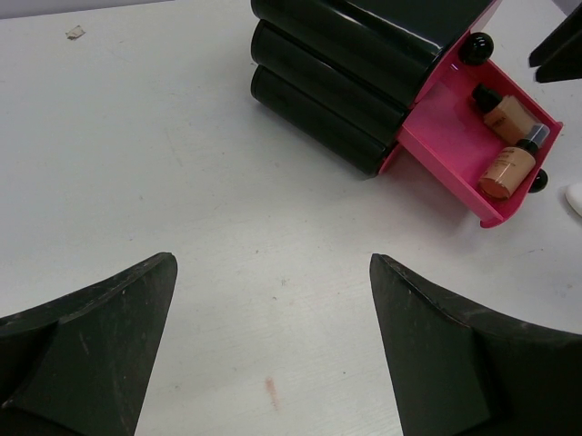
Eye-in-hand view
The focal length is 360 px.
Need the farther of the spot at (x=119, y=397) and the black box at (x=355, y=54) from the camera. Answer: The black box at (x=355, y=54)
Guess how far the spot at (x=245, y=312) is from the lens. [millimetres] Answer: About 366 millimetres
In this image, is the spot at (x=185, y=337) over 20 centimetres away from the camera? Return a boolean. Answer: True
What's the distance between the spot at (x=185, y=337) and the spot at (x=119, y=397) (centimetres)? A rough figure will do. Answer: About 26 centimetres
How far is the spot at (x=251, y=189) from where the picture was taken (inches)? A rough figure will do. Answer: About 17 inches
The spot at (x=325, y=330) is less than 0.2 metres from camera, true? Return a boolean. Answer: False
